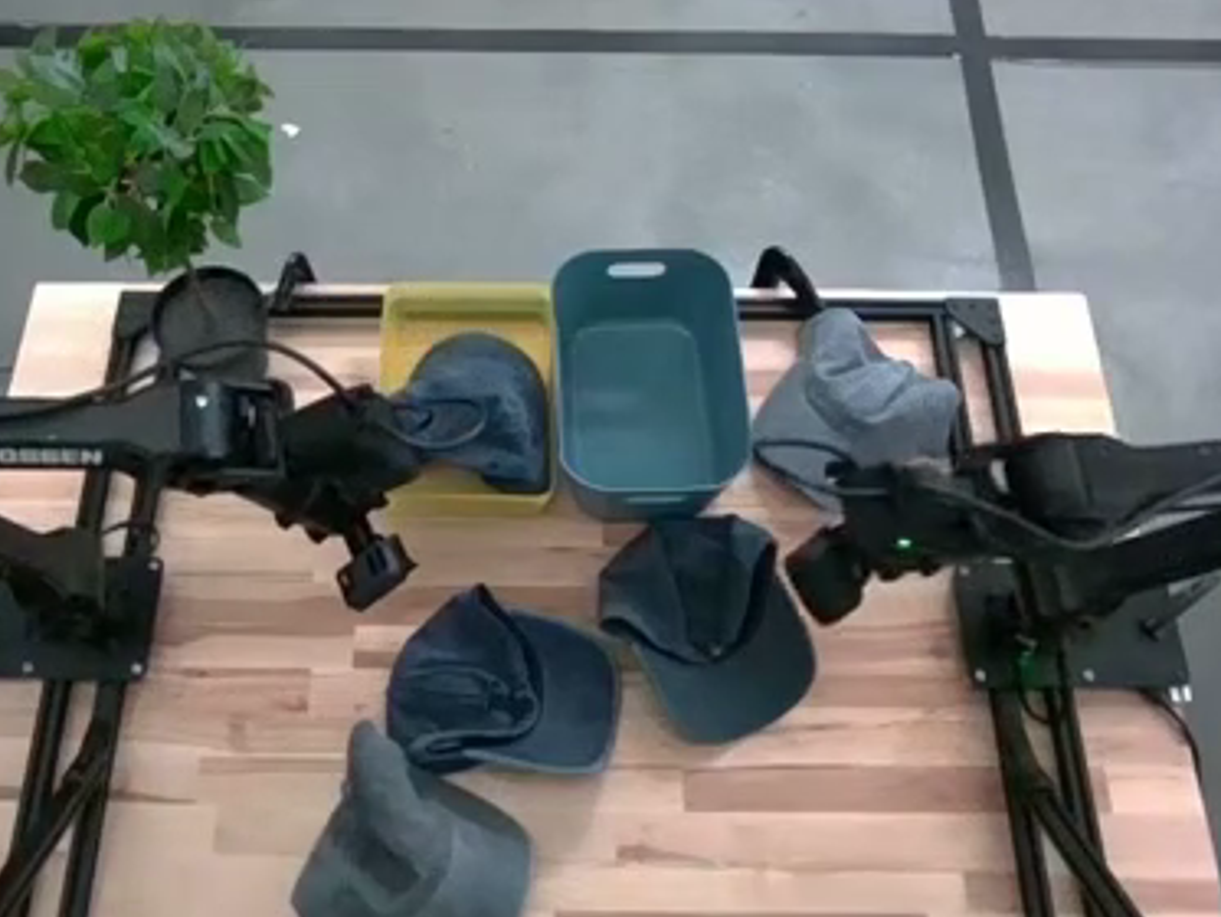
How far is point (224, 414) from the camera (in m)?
0.727
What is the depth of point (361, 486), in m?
0.831
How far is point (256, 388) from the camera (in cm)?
75.9
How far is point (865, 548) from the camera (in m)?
0.836
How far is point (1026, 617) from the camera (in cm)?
92.3
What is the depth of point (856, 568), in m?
0.831
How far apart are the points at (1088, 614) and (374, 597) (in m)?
0.606
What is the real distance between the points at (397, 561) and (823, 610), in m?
0.334
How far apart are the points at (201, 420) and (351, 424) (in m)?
0.102
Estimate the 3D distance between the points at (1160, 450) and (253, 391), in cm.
63.3
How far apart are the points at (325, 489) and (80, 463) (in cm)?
18.1
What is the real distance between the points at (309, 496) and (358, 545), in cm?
6.5
